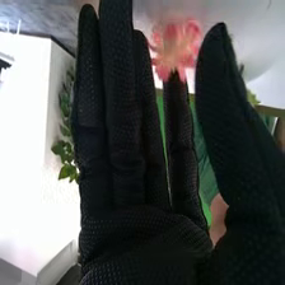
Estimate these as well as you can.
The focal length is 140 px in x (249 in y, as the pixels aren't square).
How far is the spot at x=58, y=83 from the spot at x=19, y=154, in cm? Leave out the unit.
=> 93.1
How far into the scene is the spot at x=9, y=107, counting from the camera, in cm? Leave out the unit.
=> 239.7
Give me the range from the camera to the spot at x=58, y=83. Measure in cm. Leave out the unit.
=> 247.1
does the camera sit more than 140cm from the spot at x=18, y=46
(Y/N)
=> Y.
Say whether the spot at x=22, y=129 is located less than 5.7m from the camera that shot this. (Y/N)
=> Y.
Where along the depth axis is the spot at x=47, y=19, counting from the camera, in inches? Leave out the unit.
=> 77.2
